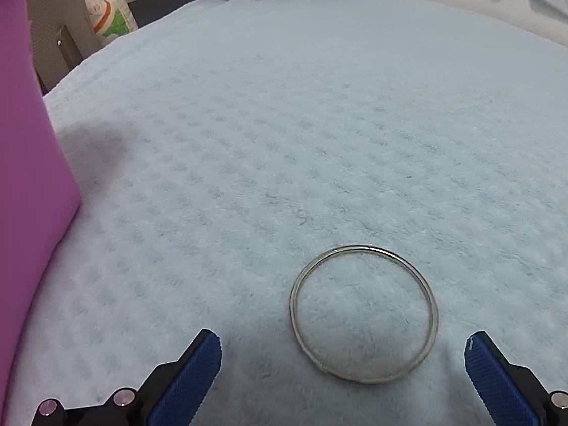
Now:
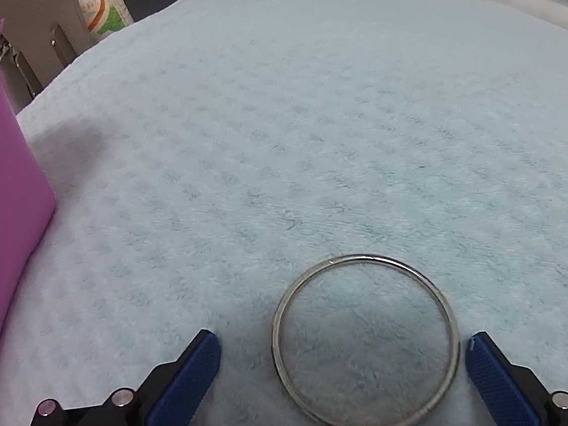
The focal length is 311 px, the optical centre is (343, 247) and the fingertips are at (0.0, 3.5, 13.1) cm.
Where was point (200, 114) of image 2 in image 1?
[216, 124]
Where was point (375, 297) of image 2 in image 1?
[370, 278]
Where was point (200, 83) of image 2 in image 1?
[214, 94]
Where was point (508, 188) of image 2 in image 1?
[481, 195]
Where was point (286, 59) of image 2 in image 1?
[290, 76]
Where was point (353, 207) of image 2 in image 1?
[352, 208]
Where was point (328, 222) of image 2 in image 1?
[332, 220]
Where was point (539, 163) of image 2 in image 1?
[511, 173]
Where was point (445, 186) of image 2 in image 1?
[428, 193]
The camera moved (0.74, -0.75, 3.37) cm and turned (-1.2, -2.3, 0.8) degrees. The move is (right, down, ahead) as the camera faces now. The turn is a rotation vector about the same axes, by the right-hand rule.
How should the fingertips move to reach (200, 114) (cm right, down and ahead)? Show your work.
Same point in image 1: (216, 124)
Lens distortion: too large to triangulate
Depth ≈ 19.2 cm
Right of the camera ≈ -10.4 cm
Down from the camera ≈ -9.6 cm
Offset = (right, down, depth) - fingertips = (-10.4, -9.6, 19.2) - (0.0, 3.5, 13.1) = (-10.4, -13.1, 6.1) cm
If I closed now, would that point be between the fingertips? no
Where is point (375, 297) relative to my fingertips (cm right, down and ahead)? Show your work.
Same point in image 1: (370, 278)
Lens distortion: small
With the camera's turn undone = (370, 278) rotated by (1.2, 2.3, -0.8) degrees = (383, 271)
Shift in y = 271 - 297 = -26 px
Pixels from centre = 271 - 247 = 24 px
Depth = (focal length × move down - pixels from centre × move ahead) / shift = (311 × (-0.75) - 24 × 3.37) / (-26) = (-233.25 - 80.88) / (-26) = -314.13 / (-26) = 12.1 cm
Right of the camera = (x - centre x) × depth / focal length = (375 - 343) × 12.1 / 311 = 1.2 cm
Down from the camera = (y - centre y) × depth / focal length = (297 - 247) × 12.1 / 311 = 1.9 cm
Offset = (right, down, depth) - fingertips = (1.2, 1.9, 12.1) - (0.0, 3.5, 13.1) = (1.2, -1.6, -1.0) cm
If I closed now, would that point be between the fingertips? maybe
